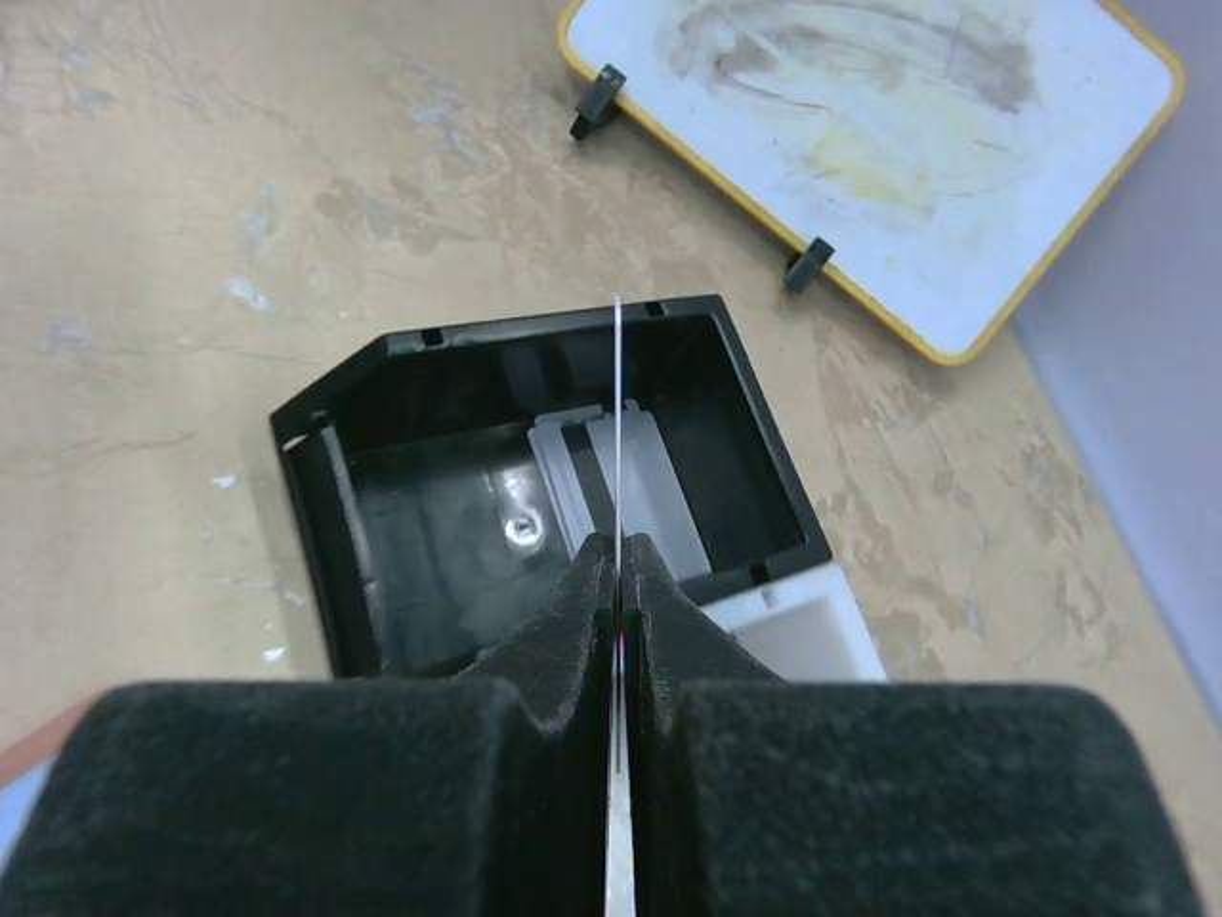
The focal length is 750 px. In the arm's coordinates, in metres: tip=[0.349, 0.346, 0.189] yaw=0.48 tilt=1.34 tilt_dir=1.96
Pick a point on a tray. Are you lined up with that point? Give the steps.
Tray: at (335, 516)
Spot straight below the gripper: (468, 678)
Gap right in the picture ≈ -0.058 m
Gap up in the picture ≈ 0.047 m
Picture right, in the arm's axes = (cos(yaw), sin(yaw)) = (cos(0.48), sin(0.48)) = (0.887, 0.462)
Picture up, in the arm's axes = (-sin(yaw), cos(yaw)) = (-0.462, 0.887)
Move = gap right × picture right + gap up × picture up = -0.058 × (0.887, 0.462) + 0.047 × (-0.462, 0.887) = (-0.073, 0.015) m
Target = tip + move = (0.349, 0.346) + (-0.073, 0.015) = (0.276, 0.361) m
Distance to move = √((-0.073)² + 0.015²) = 0.075 m
Lined up (within 0.02 m)? 0.075 ≥ 0.02, so no
